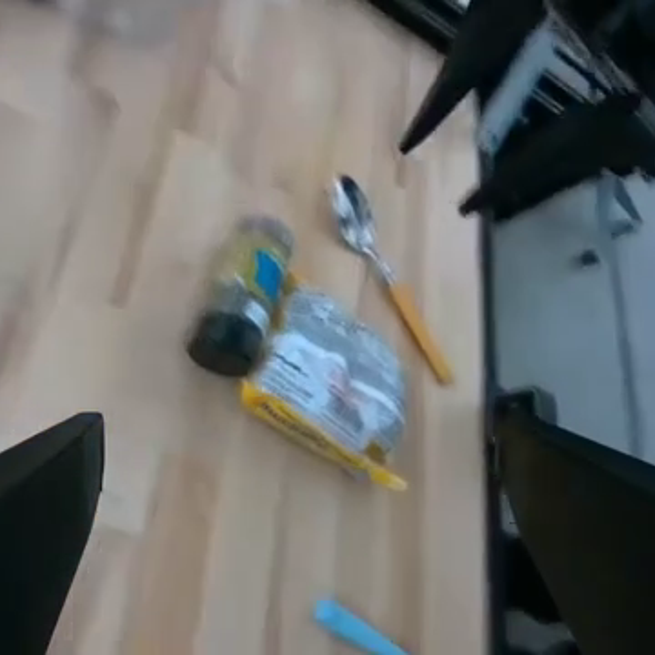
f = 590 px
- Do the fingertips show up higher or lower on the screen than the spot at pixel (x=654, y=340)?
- lower
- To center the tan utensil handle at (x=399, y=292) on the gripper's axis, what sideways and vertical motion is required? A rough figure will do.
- 11 cm right and 8 cm down
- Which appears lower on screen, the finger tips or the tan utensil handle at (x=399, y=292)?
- the finger tips
